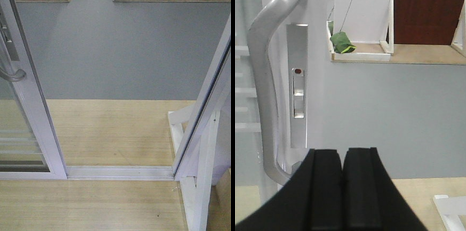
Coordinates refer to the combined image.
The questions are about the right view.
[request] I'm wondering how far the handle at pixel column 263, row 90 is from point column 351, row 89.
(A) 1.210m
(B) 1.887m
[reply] (B)
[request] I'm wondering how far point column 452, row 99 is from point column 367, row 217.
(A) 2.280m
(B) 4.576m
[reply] (A)
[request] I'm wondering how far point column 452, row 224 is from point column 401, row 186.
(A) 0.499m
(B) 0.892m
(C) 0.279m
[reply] (C)
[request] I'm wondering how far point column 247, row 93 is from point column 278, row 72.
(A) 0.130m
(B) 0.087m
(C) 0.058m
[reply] (C)
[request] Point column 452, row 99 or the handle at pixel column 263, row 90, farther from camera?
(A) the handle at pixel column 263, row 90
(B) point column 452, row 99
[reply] (B)
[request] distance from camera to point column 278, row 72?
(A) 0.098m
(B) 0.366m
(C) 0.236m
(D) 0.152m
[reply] (B)
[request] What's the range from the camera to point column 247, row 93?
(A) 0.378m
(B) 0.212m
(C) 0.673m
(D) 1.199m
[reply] (A)
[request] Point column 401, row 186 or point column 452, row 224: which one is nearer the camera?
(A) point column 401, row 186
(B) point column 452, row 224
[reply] (B)
